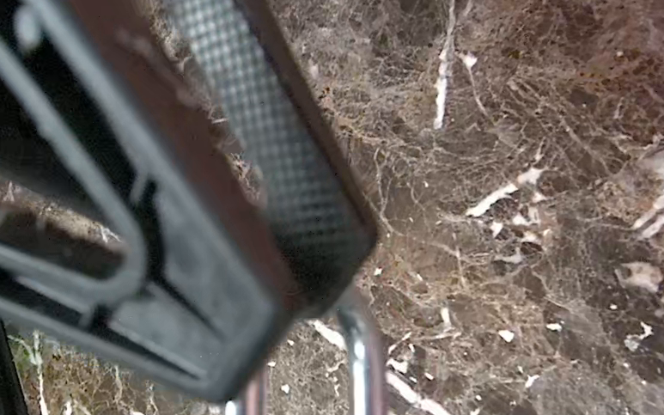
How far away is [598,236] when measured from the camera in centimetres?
29.2

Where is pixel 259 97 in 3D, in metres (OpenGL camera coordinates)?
(-0.009, 0.012, -0.069)

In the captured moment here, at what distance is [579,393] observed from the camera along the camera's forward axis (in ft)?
0.871

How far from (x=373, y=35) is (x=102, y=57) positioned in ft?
1.190

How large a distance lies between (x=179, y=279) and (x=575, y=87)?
314 millimetres

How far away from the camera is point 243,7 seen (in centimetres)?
6.9

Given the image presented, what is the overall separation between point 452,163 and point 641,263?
100 millimetres

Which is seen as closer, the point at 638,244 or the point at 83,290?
the point at 83,290

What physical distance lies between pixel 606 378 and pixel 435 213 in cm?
10.8

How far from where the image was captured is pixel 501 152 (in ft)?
1.074

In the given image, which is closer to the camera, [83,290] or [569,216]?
[83,290]

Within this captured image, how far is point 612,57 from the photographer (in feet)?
1.077

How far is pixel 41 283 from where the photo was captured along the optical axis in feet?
0.183

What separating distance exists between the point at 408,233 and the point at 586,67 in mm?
117

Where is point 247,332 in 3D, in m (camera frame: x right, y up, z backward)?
(-0.008, -0.010, -0.050)

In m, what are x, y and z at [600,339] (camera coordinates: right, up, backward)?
(0.114, -0.056, -0.272)

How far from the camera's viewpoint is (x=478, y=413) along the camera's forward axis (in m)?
0.275

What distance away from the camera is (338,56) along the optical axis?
39.8 centimetres

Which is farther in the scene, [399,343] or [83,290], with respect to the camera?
[399,343]

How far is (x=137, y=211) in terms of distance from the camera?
1.92 inches

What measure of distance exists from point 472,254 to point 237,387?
267mm
